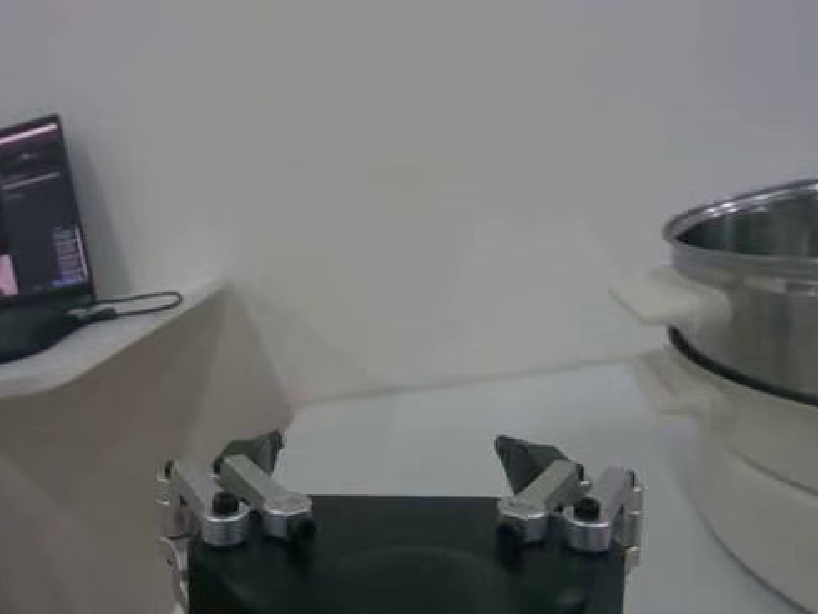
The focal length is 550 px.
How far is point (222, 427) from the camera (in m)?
0.827
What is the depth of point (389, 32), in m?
0.662
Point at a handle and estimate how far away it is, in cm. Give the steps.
Pixel: (665, 299)
Edges: (609, 291), (728, 300)
Size in the image = √((728 - 609)² + (300 - 291)²) = 119 px
Real size ≈ 7.1 cm
Depth = focal length × real size / size in the image = 550 × 7.1 / 119 = 32.8 cm
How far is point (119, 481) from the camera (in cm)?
88.7
